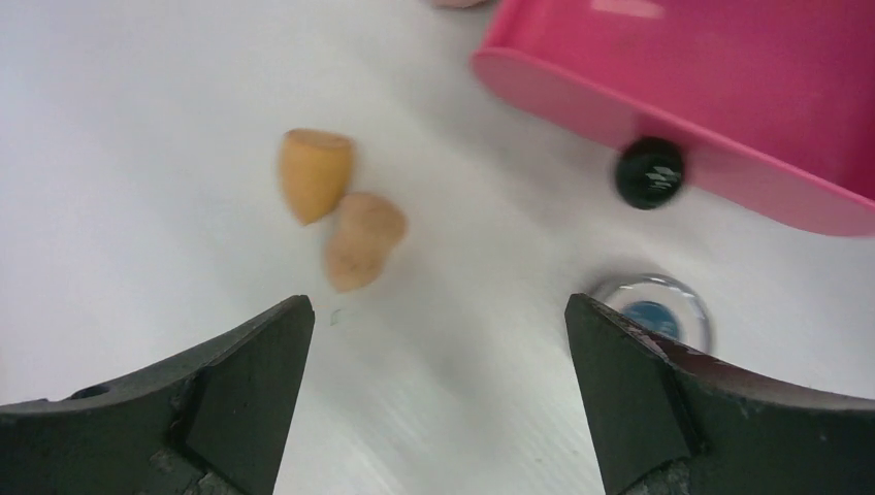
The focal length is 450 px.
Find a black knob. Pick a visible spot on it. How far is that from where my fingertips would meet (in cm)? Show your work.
Where the fingertips would meet: pixel (438, 304), depth ≈ 14.9 cm
Black knob: pixel (648, 177), depth ≈ 17.8 cm
Forward = object depth - fingertip depth = 17.8 - 14.9 = 2.9 cm
Right of the fingertips ≈ 8.4 cm
Down from the fingertips ≈ -4.7 cm
Straight-line distance = √(forward² + right² + down²) = √(2.9² + 8.4² + (-4.7)²) = 10.1 cm
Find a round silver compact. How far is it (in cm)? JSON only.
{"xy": [648, 298], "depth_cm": 23.2}
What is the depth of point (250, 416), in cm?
10.0
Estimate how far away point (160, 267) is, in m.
0.26
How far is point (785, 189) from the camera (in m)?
0.17
